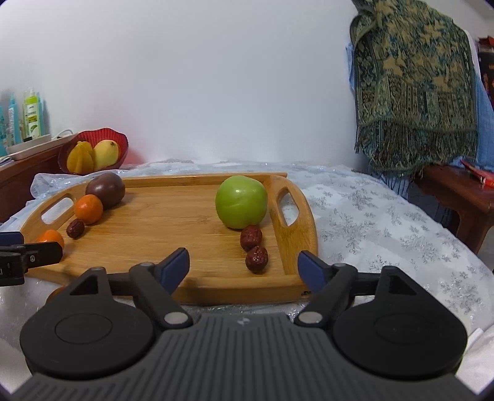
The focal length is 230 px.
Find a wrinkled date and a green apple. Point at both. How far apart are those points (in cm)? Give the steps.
Wrinkled date: at (256, 259), depth ≈ 18.8 cm
Green apple: at (240, 202), depth ≈ 23.6 cm
Difference across the image ≈ 4.9 cm
Depth difference = 23.6 − 18.8 = 4.8 cm
Total distance = √(difference across the image² + depth difference²) = √(4.9² + 4.8²) = 6.9 cm
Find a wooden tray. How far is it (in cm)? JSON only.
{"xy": [165, 213], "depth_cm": 29.6}
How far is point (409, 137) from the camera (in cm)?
54.8
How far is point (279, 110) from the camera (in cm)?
66.1
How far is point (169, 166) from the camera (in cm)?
57.5
